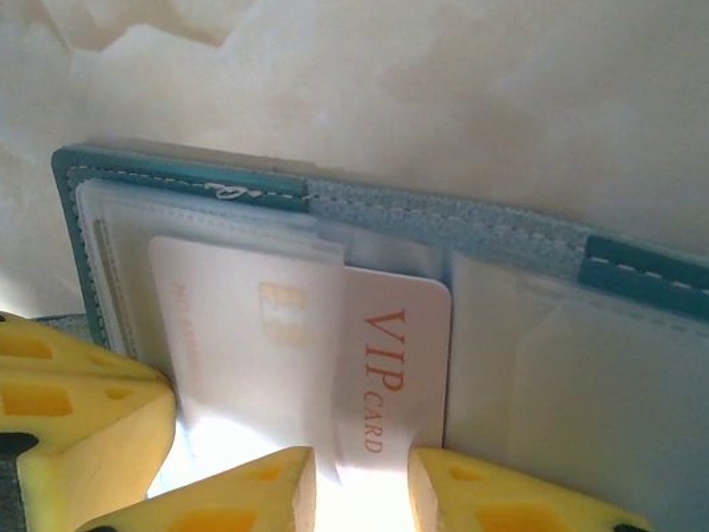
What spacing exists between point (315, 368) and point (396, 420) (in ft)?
0.055

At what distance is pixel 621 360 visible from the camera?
0.070 m

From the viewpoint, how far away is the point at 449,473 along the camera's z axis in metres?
0.078

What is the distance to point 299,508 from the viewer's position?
7.5 cm

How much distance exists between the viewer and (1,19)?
0.329ft

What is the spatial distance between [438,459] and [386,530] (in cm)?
3.1

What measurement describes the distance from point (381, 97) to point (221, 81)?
28 millimetres

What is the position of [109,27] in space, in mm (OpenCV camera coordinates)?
(-42, -41, 90)

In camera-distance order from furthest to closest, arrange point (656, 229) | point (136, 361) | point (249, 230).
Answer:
1. point (136, 361)
2. point (249, 230)
3. point (656, 229)

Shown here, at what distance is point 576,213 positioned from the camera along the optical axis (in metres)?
0.068

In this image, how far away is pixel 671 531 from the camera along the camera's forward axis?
7.7 cm

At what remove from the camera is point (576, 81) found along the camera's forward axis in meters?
0.062

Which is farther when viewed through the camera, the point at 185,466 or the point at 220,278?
the point at 185,466

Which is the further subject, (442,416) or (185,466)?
(185,466)

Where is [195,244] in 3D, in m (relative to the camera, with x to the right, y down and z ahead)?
(-0.028, -0.004, 0.091)

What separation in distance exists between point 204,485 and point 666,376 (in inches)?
2.62

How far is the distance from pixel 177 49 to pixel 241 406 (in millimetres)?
66

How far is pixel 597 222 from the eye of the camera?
0.220 feet

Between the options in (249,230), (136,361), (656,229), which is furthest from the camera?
(136,361)

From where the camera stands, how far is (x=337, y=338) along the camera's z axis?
0.285 ft

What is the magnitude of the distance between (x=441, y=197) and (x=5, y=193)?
0.106 metres

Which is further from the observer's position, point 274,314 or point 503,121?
point 274,314

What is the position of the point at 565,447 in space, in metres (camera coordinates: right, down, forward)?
(0.033, 0.028, 0.079)
